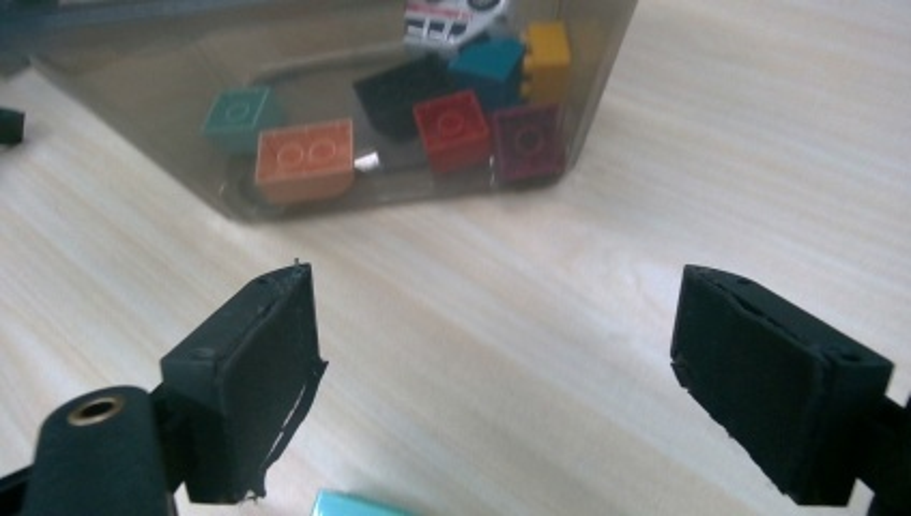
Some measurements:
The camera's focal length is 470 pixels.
<question>Does the box @ column 203, row 74 need moving right or left to be centred horizontally in the frame?</question>
<answer>right</answer>
<question>width of the teal toy brick @ column 246, row 112 more than 40 millimeters?</question>
<answer>no</answer>
<question>Please state whether the box @ column 203, row 74 is down or up from the orange plastic building brick @ column 306, row 162 in the image frame.</question>
<answer>up</answer>
<question>Which way, right or left, should the orange plastic building brick @ column 306, row 162 be shifted to be centred horizontally in the image?</question>
<answer>right</answer>
